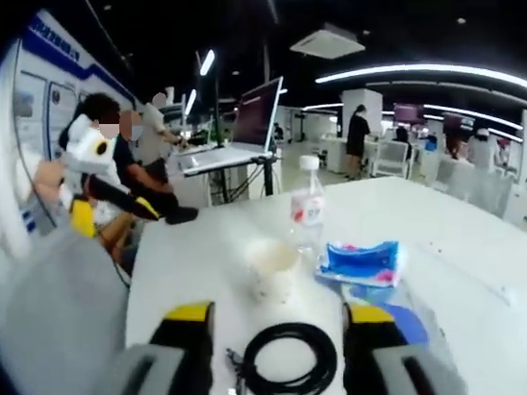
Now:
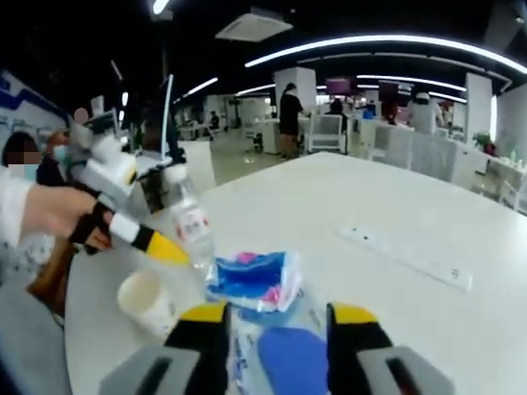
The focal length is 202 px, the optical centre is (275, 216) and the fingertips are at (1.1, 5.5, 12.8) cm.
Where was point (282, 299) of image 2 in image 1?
[395, 278]
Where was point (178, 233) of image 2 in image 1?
[296, 215]
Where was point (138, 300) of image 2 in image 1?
[274, 258]
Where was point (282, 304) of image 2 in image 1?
[394, 281]
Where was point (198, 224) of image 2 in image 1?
[319, 211]
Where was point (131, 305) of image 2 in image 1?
[264, 263]
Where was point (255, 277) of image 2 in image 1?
[364, 261]
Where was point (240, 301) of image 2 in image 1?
[351, 279]
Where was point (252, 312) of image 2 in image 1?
[362, 289]
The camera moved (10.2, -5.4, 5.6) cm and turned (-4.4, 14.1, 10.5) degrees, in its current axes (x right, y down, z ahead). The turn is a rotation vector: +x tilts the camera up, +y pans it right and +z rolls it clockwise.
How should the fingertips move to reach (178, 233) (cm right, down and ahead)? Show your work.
Match in image 1: (296, 215)
Lens distortion: too large to triangulate
Depth by eye ≈ 28.7 cm
Right of the camera ≈ -15.1 cm
Down from the camera ≈ 2.6 cm
From the fingertips = (right, down, depth) − fingertips = (-15.1, 2.6, 28.7) − (1.1, 5.5, 12.8) = (-16.2, -2.9, 15.9) cm
Is that point where the fingertips would close? no
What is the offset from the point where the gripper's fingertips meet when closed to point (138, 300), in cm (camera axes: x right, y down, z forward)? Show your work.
Match in image 1: (274, 258)
Lens distortion: too large to triangulate
Depth by eye ≈ 18.1 cm
Right of the camera ≈ -16.0 cm
Down from the camera ≈ 9.9 cm
From the fingertips = (right, down, depth) − fingertips = (-16.0, 9.9, 18.1) − (1.1, 5.5, 12.8) = (-17.1, 4.4, 5.3) cm
Is that point where the fingertips would close? no
